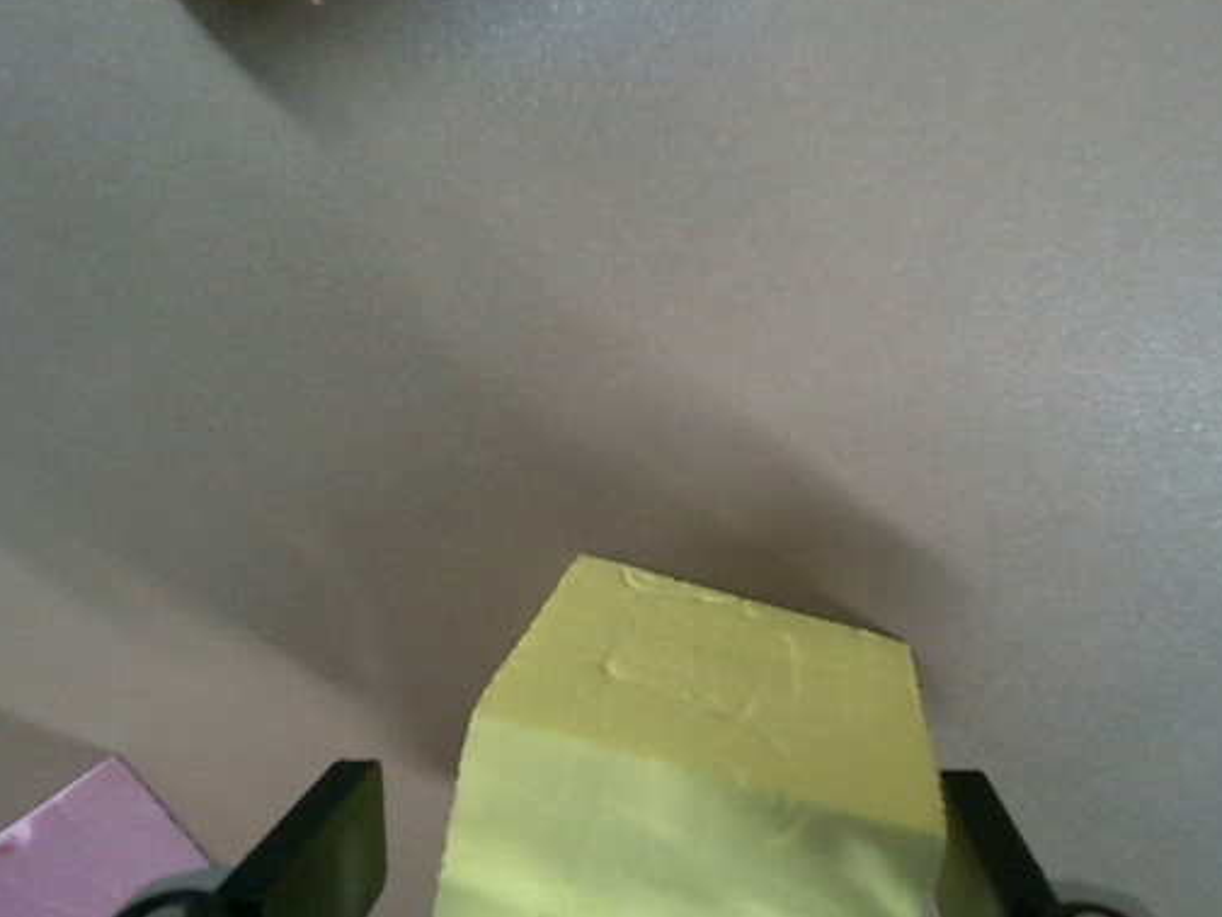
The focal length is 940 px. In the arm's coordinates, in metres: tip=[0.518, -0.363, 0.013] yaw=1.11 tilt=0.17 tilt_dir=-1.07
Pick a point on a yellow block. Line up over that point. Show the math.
Yellow block: at (699, 821)
Going straight down, the gripper lands at: (661, 817)
Error right in the picture ≈ 0.012 m
Error up in the picture ≈ 0.026 m
Picture right, in the arm's axes = (cos(yaw), sin(yaw)) = (cos(1.11), sin(1.11)) = (0.445, 0.896)
Picture up, in the arm's axes = (-sin(yaw), cos(yaw)) = (-0.896, 0.445)
Move = error right · picture right + error up · picture up = 0.012 · (0.445, 0.896) + 0.026 · (-0.896, 0.445) = (-0.018, 0.022) m
Goal = tip + move = (0.518, -0.363) + (-0.018, 0.022) = (0.500, -0.341) m
Length of the move = √((-0.018)² + 0.022²) = 0.028 m
Lined up before moving (within 0.02 m)? 0.028 ≥ 0.02, so no
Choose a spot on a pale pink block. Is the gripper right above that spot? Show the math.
Pale pink block: at (69, 864)
Going straight down, the gripper lands at: (661, 817)
Error right in the picture ≈ -0.115 m
Error up in the picture ≈ -0.015 m
Picture right, in the arm's axes = (cos(yaw), sin(yaw)) = (cos(1.11), sin(1.11)) = (0.445, 0.896)
Picture up, in the arm's axes = (-sin(yaw), cos(yaw)) = (-0.896, 0.445)
Move = error right · picture right + error up · picture up = -0.115 · (0.445, 0.896) + (-0.015) · (-0.896, 0.445) = (-0.038, -0.110) m
Goal = tip + move = (0.518, -0.363) + (-0.038, -0.110) = (0.480, -0.473) m
Length of the move = √((-0.038)² + (-0.110)²) = 0.116 m
Lined up (within 0.02 m)? 0.116 ≥ 0.02, so no
